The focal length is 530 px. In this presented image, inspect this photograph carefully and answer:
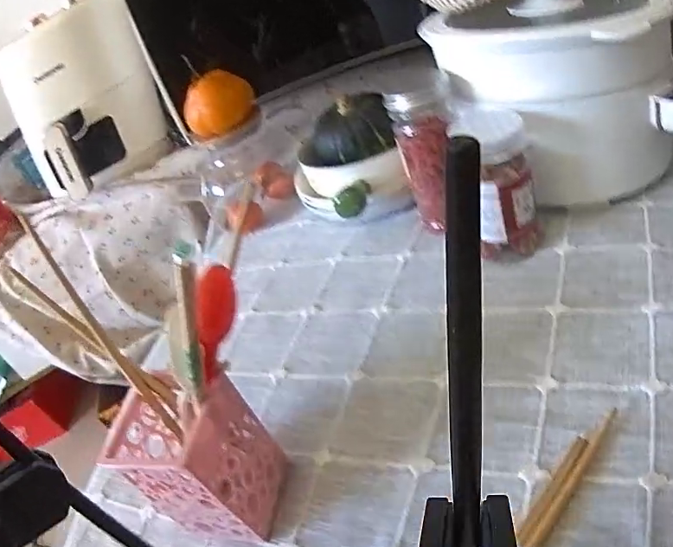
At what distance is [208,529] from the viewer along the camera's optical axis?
0.32 metres

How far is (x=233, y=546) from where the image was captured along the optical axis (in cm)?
32.4

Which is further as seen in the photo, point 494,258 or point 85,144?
point 85,144

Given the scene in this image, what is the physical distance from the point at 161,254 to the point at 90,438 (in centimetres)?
50.2

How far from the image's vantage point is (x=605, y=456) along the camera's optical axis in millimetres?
268

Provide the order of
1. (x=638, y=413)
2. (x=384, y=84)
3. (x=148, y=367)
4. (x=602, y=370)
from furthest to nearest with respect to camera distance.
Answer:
(x=384, y=84) → (x=148, y=367) → (x=602, y=370) → (x=638, y=413)

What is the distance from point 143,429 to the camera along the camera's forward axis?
12.92 inches

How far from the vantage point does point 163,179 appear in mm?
721

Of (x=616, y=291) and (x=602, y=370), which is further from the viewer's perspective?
(x=616, y=291)

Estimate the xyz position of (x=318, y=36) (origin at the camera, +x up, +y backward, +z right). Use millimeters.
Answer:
(298, -628, -37)

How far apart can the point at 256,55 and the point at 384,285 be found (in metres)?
0.36

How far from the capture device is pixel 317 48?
63.7 centimetres

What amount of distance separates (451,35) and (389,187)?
16.2cm

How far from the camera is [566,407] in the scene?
0.31m

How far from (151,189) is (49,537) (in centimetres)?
68.0

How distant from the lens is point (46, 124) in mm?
678

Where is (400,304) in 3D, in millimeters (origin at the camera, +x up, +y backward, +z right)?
(-26, -442, 53)

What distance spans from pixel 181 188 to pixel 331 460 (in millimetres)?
491

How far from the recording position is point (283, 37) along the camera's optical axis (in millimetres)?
623

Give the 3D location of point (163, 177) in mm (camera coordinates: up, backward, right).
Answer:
(140, -722, -248)

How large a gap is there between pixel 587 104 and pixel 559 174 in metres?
0.07

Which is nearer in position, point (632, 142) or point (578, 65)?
point (578, 65)

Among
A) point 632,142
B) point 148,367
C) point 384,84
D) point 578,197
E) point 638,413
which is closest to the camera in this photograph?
point 638,413
